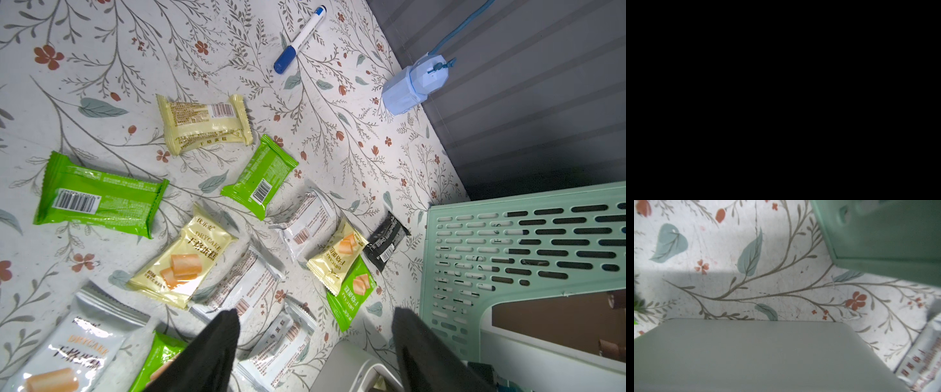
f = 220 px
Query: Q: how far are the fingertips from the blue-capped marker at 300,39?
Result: About 33.5 cm.
